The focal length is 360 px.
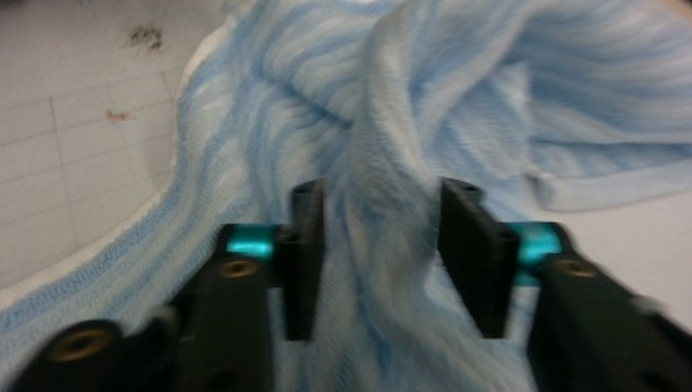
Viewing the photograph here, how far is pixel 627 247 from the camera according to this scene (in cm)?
14.3

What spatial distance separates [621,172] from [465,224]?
0.377 ft

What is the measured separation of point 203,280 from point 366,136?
63 mm

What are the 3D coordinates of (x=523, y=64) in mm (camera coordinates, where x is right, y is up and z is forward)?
(77, 57, 153)

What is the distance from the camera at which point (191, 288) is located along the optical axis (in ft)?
0.220

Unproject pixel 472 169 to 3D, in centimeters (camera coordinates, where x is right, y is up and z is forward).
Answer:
(5.1, 1.1, 14.1)

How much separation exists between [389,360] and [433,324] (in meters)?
0.015

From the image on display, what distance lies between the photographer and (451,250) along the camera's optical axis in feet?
0.298

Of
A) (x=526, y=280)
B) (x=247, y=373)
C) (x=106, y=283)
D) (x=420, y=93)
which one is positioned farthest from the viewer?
(x=420, y=93)

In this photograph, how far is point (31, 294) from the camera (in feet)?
0.308

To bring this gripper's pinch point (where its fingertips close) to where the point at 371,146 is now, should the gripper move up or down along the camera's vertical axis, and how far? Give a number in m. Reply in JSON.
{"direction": "up", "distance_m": 0.021}

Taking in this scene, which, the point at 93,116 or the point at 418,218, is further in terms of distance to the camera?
the point at 93,116

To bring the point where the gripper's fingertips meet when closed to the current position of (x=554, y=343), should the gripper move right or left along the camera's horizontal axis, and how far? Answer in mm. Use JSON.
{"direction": "right", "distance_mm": 29}

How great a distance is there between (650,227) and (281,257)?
161 millimetres

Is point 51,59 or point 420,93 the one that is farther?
point 51,59

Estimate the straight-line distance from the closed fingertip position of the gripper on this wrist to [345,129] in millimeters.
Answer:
47

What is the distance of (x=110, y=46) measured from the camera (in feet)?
0.572

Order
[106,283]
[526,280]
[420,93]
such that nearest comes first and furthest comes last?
[526,280]
[106,283]
[420,93]

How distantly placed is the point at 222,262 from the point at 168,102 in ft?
0.391

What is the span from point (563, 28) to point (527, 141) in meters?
0.044

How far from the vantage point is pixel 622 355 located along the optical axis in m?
0.050

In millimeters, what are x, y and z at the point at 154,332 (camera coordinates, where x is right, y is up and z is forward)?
(-33, -23, 60)

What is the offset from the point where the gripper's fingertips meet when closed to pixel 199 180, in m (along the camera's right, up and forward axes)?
(-0.058, 0.012, 0.008)

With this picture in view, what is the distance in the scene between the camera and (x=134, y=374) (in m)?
0.055

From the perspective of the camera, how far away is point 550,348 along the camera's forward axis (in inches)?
2.55

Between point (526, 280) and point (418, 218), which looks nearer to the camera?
point (526, 280)

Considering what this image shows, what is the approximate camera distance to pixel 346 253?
0.346 ft
